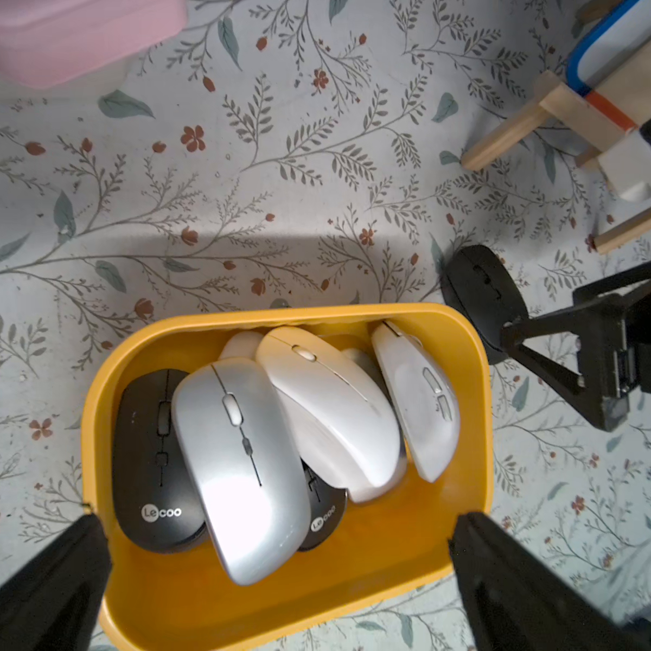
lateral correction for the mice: left
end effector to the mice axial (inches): 3
